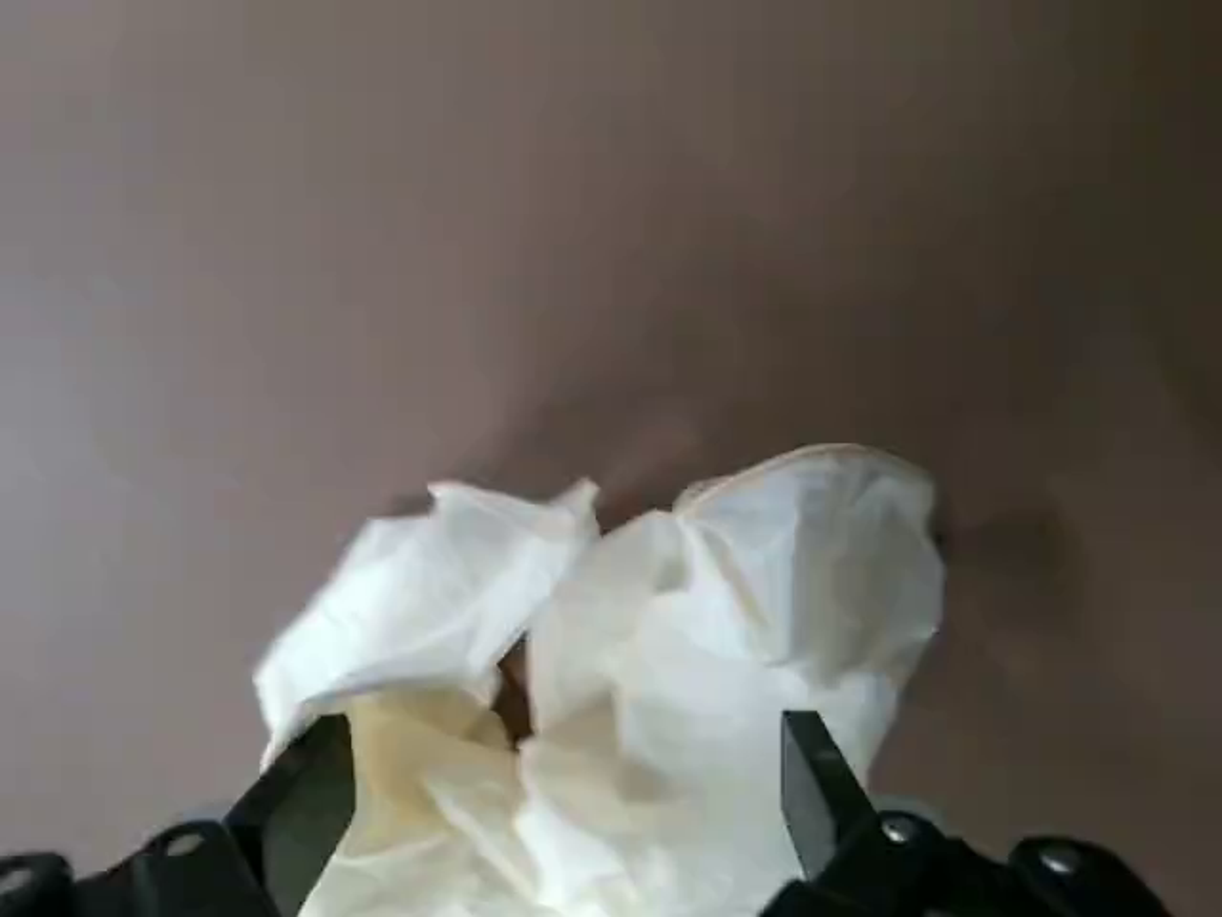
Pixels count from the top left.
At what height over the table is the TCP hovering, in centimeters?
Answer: The drop is 3.1 cm.
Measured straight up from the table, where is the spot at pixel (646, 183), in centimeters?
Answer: Its height is 0.0 cm.
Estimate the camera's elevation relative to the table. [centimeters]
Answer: It's 18.8 cm up.
